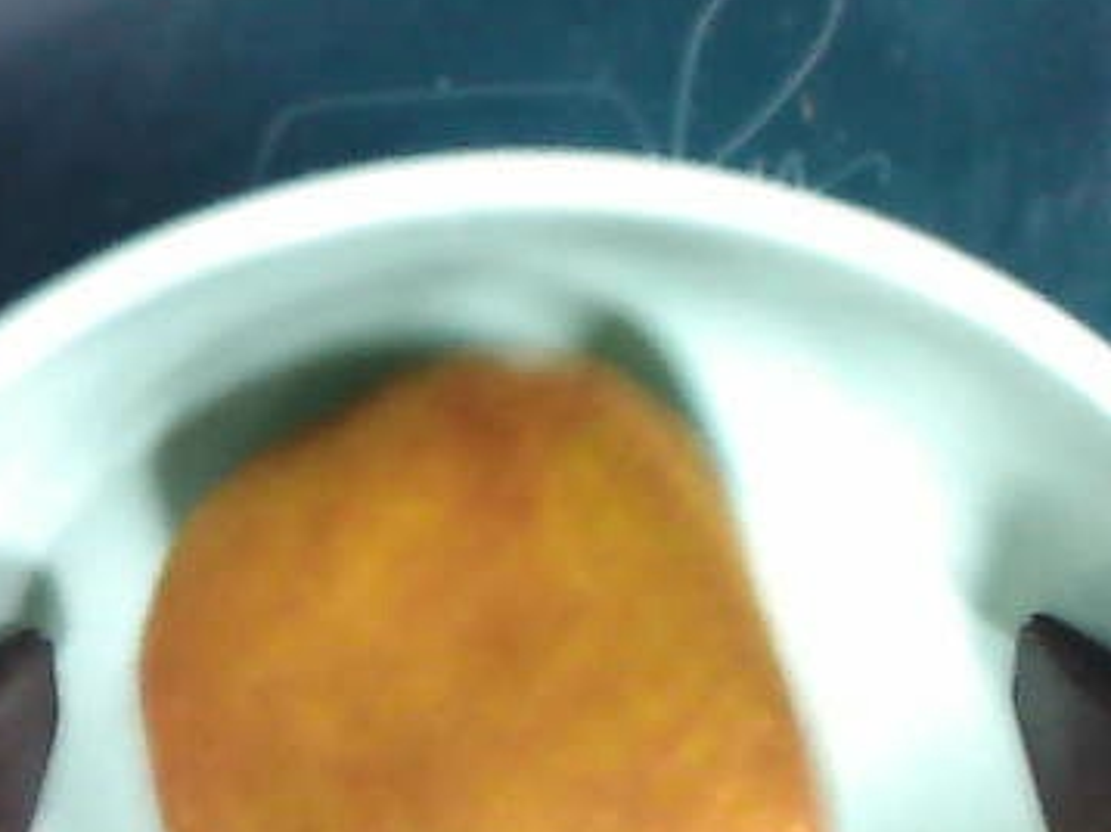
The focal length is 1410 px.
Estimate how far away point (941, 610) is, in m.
0.133
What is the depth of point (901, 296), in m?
0.107
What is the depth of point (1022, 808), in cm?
13.4
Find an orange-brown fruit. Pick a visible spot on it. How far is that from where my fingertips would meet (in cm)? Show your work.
Where the fingertips would meet: pixel (553, 663), depth ≈ 12.3 cm
Orange-brown fruit: pixel (473, 771), depth ≈ 10.3 cm
Forward = object depth - fingertip depth = 10.3 - 12.3 = -2.0 cm
Right of the fingertips ≈ -0.6 cm
Down from the fingertips ≈ 0.3 cm
Distance = √(forward² + right² + down²) = √((-2.0)² + (-0.6)² + 0.3²) = 2.1 cm
